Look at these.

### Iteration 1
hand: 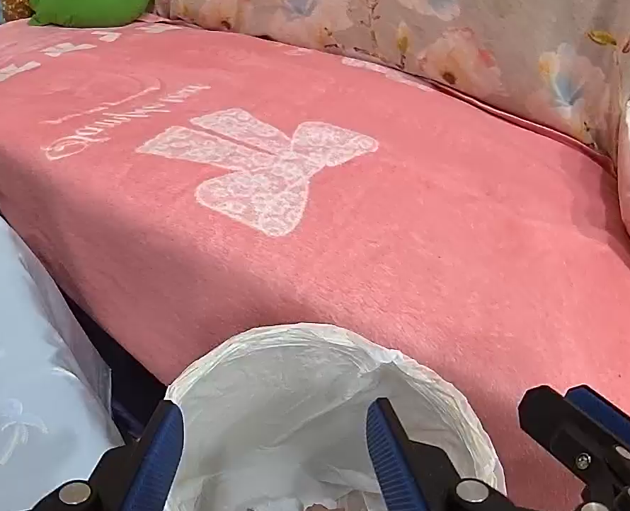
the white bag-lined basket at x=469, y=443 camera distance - 30 cm
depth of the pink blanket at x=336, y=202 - 45 cm
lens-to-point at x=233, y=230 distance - 38 cm

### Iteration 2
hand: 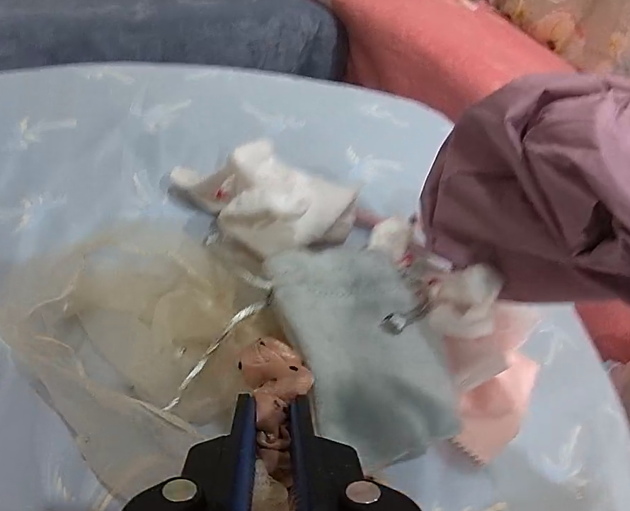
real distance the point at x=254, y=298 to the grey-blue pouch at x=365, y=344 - 5 cm

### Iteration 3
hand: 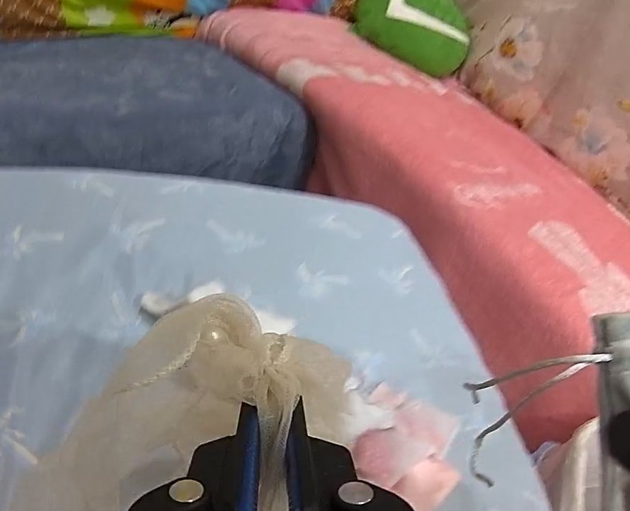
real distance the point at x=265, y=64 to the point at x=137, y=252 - 59 cm
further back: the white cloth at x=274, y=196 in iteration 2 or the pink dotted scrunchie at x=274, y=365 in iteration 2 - the white cloth
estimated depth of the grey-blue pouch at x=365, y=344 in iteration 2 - 16 cm

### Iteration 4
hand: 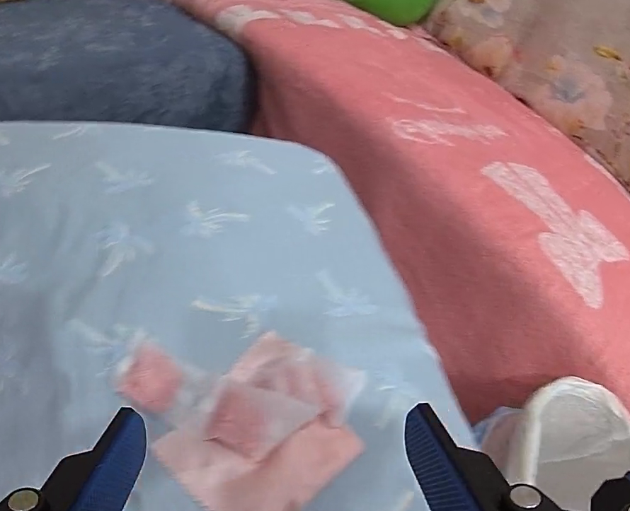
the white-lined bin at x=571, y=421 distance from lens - 36 cm

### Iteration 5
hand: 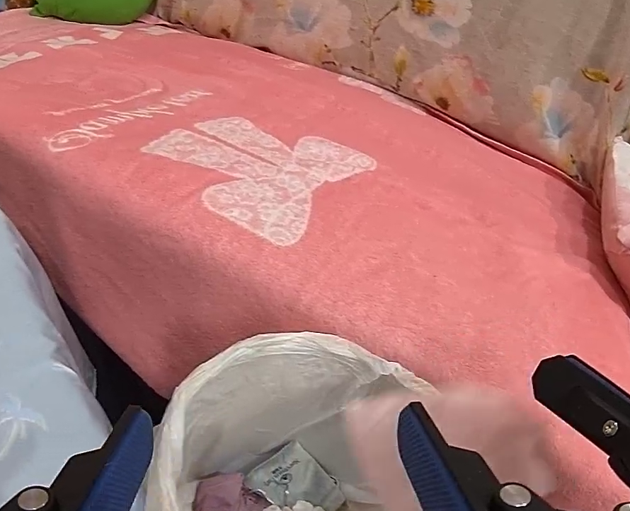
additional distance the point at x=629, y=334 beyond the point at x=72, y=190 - 8 cm
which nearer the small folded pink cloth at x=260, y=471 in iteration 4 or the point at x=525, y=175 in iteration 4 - the small folded pink cloth at x=260, y=471 in iteration 4
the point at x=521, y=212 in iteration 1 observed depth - 52 cm
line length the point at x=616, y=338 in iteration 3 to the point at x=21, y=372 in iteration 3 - 32 cm
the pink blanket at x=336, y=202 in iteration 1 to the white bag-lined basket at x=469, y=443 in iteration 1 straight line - 27 cm
